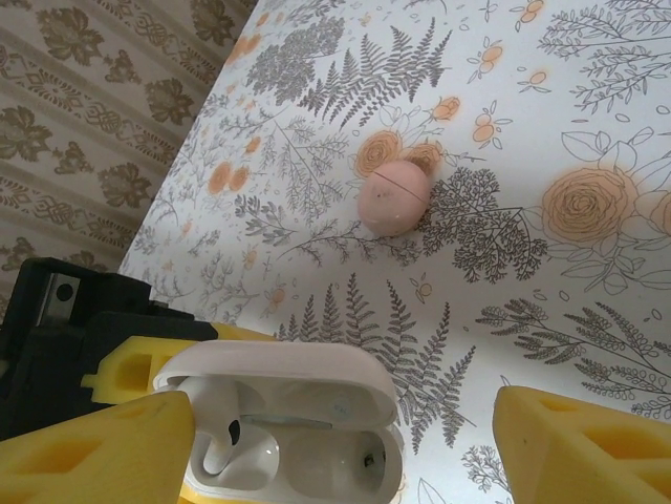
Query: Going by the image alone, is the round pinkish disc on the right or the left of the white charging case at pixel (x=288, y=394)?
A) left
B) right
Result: B
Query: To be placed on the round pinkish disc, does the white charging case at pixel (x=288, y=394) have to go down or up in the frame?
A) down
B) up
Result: B
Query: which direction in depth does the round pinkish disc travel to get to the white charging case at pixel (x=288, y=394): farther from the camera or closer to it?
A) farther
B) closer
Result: B
